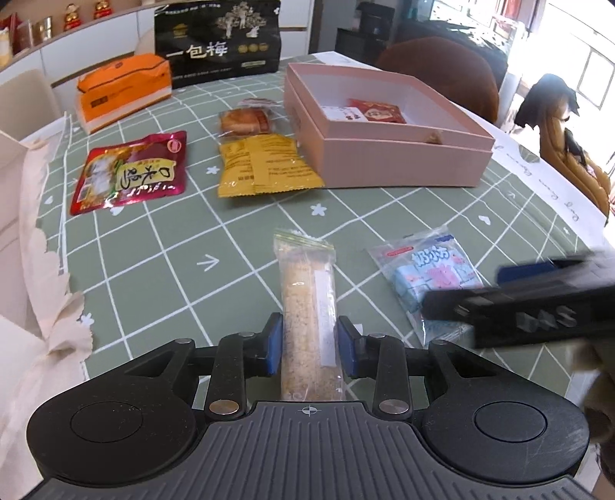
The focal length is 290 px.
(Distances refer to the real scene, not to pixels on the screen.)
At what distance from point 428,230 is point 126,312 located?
0.808ft

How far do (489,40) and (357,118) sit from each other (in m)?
2.102

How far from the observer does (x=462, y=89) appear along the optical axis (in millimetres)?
780

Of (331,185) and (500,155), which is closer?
(331,185)

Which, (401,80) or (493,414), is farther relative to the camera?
(401,80)

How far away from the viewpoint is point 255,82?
1.409 feet

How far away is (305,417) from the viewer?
0.189ft

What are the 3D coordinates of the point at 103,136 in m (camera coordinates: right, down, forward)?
(-0.278, -0.161, 0.295)

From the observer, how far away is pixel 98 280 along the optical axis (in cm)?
17.1

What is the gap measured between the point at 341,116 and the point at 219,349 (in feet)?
1.006

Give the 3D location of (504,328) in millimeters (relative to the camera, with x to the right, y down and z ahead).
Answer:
(89, 33, 105)

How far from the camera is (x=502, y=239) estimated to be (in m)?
0.244

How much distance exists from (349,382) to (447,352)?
7.6cm

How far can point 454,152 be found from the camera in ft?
0.812

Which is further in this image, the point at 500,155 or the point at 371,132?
the point at 500,155

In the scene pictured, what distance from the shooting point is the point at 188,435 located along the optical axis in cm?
4.8

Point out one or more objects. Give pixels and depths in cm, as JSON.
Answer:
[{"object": "black bag", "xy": [218, 39], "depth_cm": 39.1}]

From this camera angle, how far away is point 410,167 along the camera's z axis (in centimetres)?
25.5
